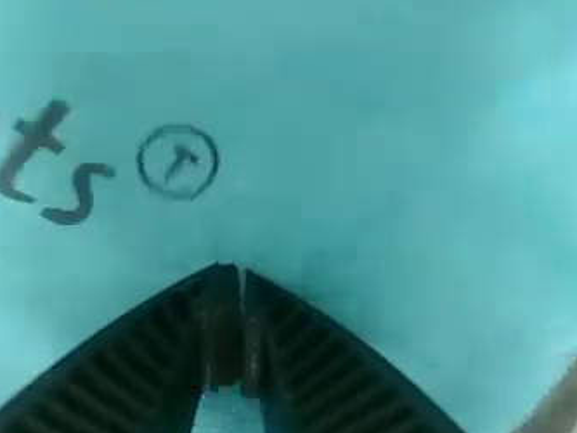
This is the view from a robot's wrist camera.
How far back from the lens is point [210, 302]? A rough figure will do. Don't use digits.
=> five inches
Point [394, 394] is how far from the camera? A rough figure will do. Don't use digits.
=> four inches
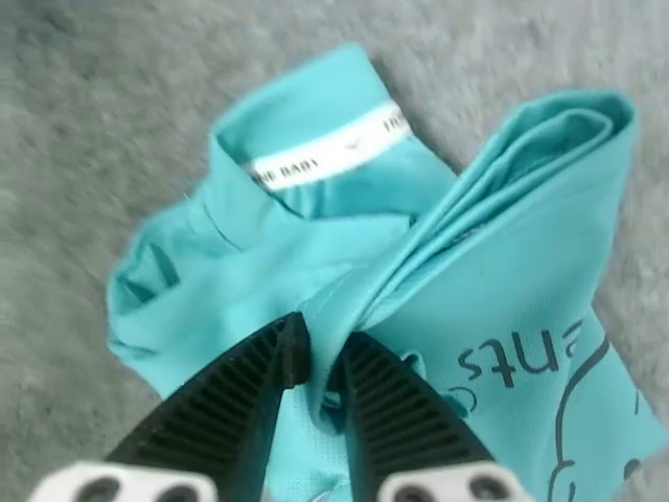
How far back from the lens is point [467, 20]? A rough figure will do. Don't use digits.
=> six inches
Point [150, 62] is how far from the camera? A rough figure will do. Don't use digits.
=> six inches
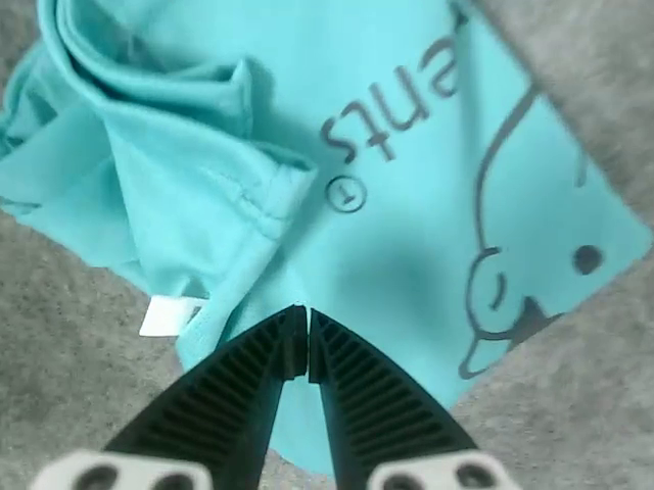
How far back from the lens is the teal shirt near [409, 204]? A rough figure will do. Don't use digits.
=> six inches
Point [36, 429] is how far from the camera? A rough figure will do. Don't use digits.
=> eight inches
